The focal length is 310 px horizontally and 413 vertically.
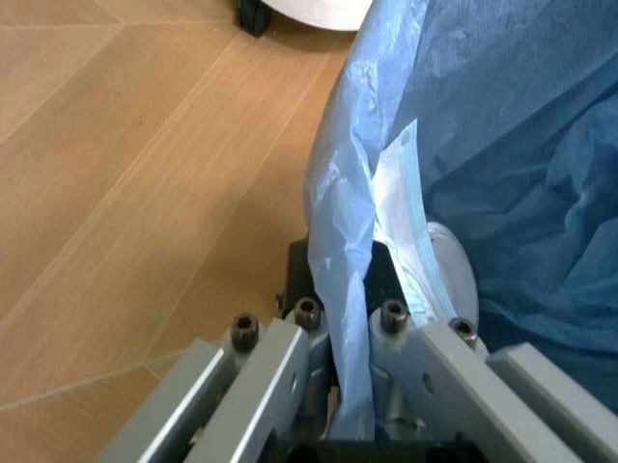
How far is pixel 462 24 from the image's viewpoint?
0.517 ft

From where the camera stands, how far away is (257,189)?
462 millimetres

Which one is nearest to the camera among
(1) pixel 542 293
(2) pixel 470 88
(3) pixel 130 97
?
(2) pixel 470 88

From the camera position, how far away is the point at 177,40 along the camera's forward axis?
515 millimetres

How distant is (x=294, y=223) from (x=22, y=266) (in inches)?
13.23

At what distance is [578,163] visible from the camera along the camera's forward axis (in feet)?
0.59

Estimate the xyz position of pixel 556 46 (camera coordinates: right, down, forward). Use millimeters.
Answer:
(132, -74, 165)

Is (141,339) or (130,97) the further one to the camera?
(130,97)

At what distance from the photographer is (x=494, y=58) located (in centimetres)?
17.2

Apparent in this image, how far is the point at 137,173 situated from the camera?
0.43 m

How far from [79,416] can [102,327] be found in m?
0.07

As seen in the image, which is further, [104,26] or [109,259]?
[104,26]

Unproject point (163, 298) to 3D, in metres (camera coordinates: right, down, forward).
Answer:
(-0.180, 0.063, 0.391)

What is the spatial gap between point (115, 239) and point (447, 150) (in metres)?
0.39

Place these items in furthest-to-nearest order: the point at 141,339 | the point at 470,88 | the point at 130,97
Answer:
the point at 130,97
the point at 141,339
the point at 470,88

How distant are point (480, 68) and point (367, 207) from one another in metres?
0.13

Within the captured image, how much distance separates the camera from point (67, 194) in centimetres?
40.6

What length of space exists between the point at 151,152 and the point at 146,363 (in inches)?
8.62

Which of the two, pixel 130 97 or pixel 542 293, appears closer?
pixel 542 293

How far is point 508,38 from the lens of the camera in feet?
0.54

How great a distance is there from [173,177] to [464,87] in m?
0.38

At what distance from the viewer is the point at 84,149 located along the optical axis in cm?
42.9

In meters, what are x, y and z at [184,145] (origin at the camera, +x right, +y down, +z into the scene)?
(-0.180, -0.096, 0.460)
